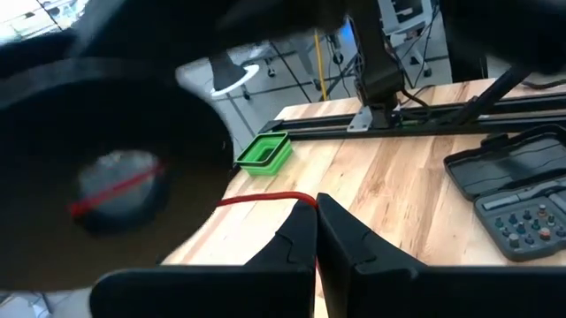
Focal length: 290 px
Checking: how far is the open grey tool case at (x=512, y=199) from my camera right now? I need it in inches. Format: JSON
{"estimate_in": 14.0}
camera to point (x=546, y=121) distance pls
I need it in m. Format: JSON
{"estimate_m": 0.429}
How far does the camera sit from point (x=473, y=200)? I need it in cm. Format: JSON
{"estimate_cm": 39.4}
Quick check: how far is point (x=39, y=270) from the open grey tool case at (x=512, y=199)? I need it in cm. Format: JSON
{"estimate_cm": 45.0}
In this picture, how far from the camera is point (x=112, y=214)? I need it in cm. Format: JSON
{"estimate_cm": 7.1}
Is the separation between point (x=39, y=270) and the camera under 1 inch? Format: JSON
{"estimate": false}
